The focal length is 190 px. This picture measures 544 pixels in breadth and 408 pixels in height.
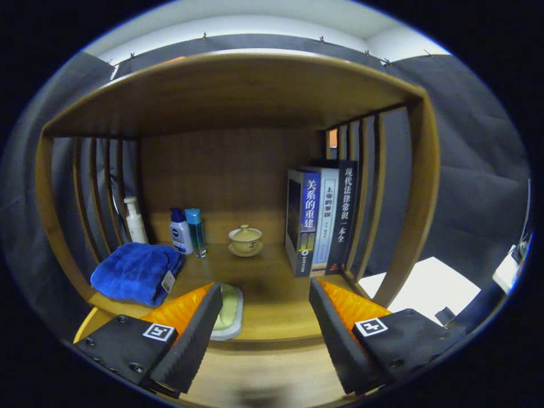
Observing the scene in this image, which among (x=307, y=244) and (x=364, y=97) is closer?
(x=364, y=97)

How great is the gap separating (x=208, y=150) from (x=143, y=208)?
0.29 meters

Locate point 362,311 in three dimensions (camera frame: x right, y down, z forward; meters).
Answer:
(0.054, 0.071, 0.081)

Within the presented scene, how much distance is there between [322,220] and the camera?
1.088 feet

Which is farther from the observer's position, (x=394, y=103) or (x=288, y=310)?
(x=288, y=310)

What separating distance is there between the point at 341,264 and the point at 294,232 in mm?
133

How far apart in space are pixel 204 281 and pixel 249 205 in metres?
0.26

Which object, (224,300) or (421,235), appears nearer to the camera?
(421,235)

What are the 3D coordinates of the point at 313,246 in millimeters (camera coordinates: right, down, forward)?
(82, 95, 349)

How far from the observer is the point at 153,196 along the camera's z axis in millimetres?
483

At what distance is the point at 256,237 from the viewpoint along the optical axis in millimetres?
451

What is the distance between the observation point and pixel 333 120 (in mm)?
358

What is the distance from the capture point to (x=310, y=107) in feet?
0.95

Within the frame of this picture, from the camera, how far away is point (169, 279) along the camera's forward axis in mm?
309

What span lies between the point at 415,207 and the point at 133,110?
1.426 ft

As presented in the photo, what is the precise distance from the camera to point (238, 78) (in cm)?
17.3

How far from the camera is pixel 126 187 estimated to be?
1.257ft

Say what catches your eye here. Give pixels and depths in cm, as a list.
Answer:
- wooden countertop (271, 272): 39.3 cm
- saucer (245, 255): 44.7 cm
- folded blue towel (137, 272): 26.1 cm
- white dish (229, 310): 23.4 cm
- white pump bottle (135, 221): 38.5 cm
